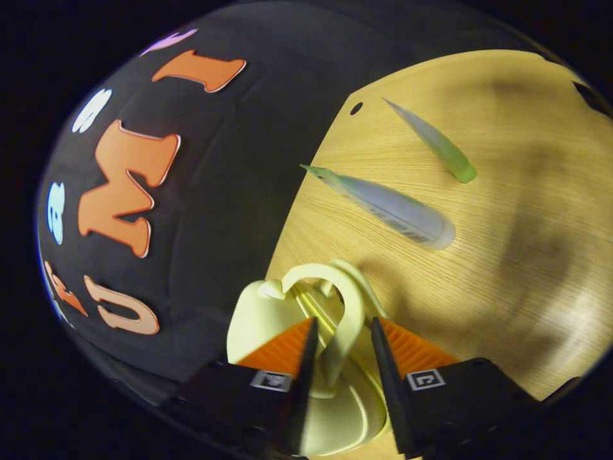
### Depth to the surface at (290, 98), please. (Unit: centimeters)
It's 52.0 centimeters away.

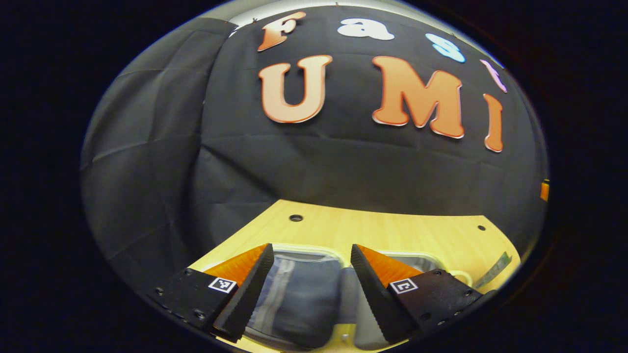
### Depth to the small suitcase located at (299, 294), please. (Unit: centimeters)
It's 22.1 centimeters away.

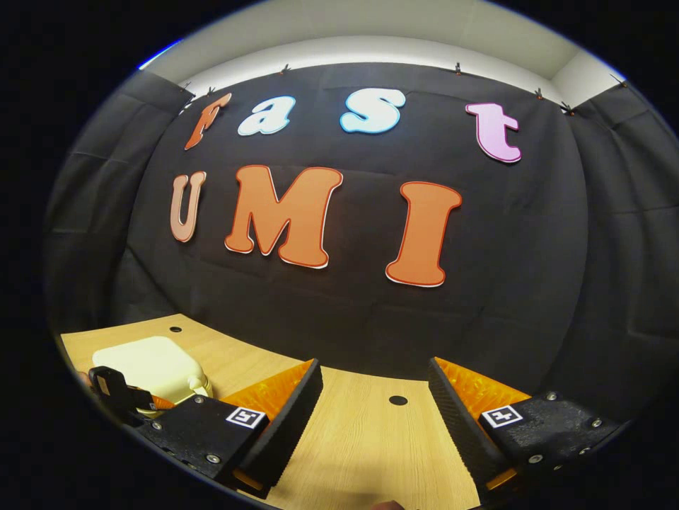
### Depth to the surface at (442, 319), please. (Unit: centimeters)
It's 54.8 centimeters away.

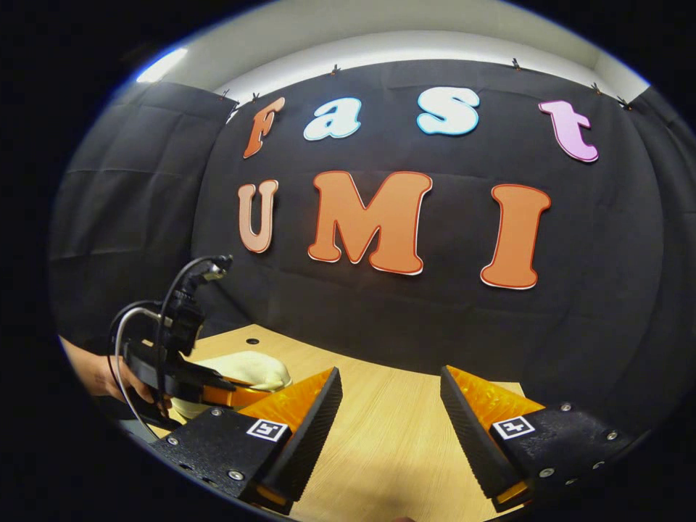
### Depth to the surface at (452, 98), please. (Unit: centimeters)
It's 46.9 centimeters away.

